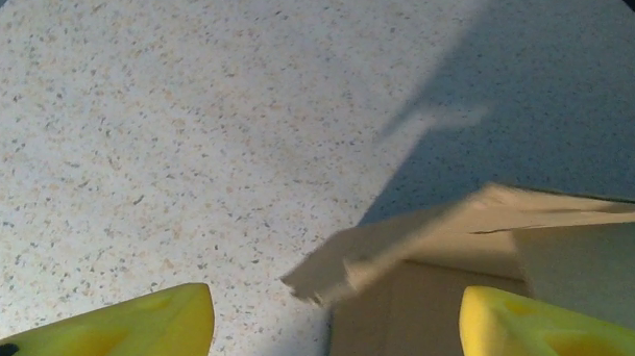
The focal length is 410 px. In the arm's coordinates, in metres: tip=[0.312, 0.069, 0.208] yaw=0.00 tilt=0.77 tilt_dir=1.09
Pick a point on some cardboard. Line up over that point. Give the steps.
Cardboard: at (584, 253)
Going straight down, the gripper lands at: (218, 261)
Error right in the picture ≈ 0.087 m
Error up in the picture ≈ 0.011 m
Picture right, in the arm's axes = (cos(yaw), sin(yaw)) = (cos(0.00), sin(0.00)) = (1.000, 0.000)
Picture up, in the arm's axes = (-sin(yaw), cos(yaw)) = (0.000, 1.000)
Move = error right * picture right + error up * picture up = 0.087 * (1.000, 0.000) + 0.011 * (0.000, 1.000) = (0.087, 0.011) m
Goal = tip + move = (0.312, 0.069) + (0.087, 0.011) = (0.399, 0.080) m
Length of the move = sqrt(0.087^2 + 0.011^2) = 0.088 m
Lined up before moving (within 0.02 m)? 0.088 >= 0.02, so no
